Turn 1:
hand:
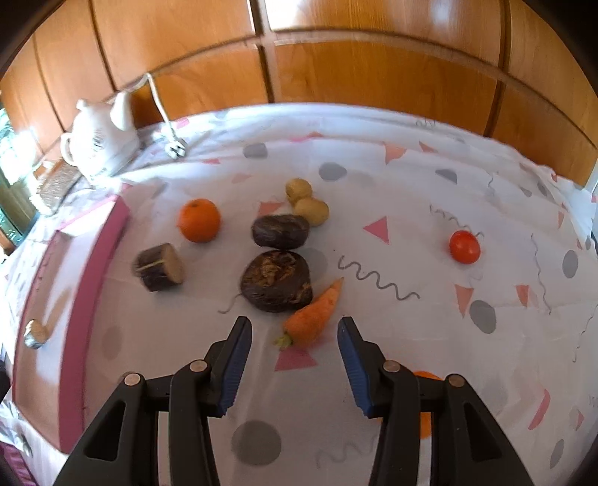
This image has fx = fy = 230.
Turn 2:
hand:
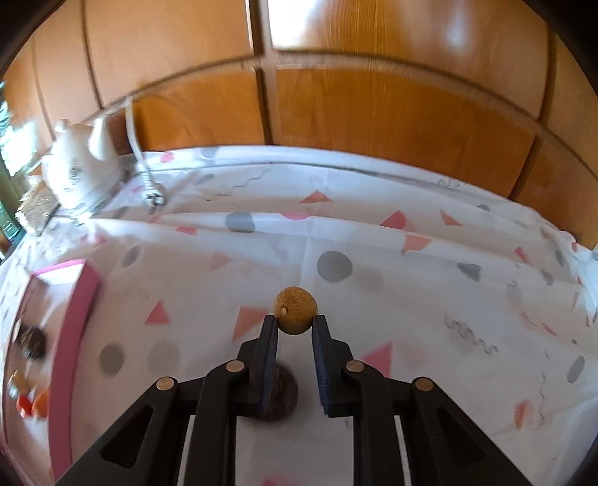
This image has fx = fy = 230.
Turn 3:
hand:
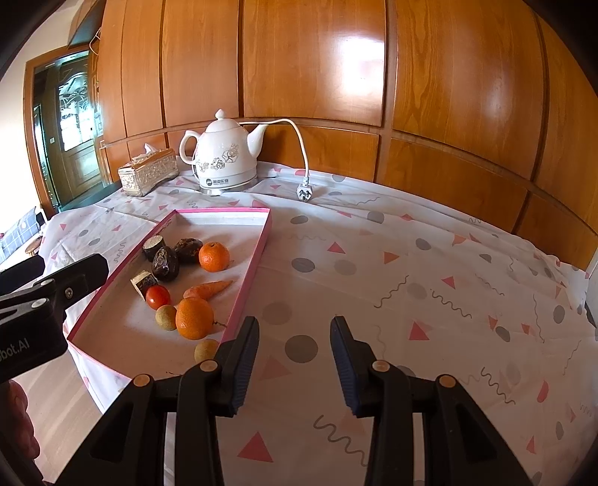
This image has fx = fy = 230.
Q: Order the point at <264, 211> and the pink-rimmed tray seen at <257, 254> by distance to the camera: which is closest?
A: pink-rimmed tray seen at <257, 254>
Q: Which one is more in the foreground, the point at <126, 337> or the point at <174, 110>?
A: point at <126, 337>
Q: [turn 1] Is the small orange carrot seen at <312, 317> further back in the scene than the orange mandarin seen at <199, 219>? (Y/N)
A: N
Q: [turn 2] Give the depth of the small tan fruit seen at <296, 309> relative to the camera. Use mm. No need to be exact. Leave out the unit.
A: 118
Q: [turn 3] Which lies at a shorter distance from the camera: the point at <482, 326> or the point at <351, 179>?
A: point at <482, 326>
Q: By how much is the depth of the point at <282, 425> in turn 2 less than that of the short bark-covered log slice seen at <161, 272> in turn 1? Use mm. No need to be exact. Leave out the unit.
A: 28
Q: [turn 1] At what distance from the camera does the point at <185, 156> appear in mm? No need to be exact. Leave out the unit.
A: 301
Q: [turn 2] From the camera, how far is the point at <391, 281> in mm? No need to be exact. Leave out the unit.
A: 182
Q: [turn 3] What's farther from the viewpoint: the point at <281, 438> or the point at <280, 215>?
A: point at <280, 215>
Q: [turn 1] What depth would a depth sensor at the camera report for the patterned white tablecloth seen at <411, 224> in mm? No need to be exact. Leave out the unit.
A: 190
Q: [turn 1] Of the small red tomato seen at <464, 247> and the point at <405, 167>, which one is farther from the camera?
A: point at <405, 167>
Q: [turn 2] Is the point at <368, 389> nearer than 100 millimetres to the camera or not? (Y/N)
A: Y
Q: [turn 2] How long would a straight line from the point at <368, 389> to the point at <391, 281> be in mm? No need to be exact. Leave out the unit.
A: 134
